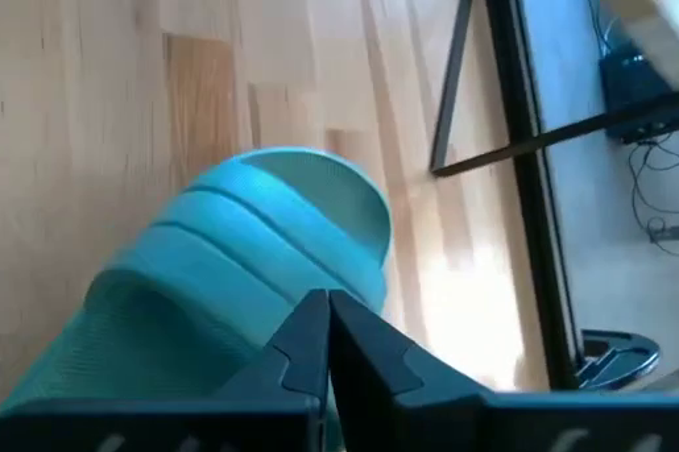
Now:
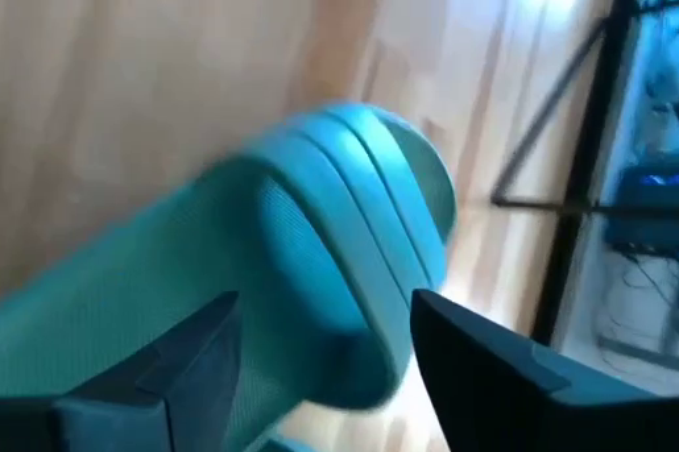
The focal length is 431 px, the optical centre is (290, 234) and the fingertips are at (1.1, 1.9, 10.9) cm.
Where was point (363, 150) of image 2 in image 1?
[241, 209]
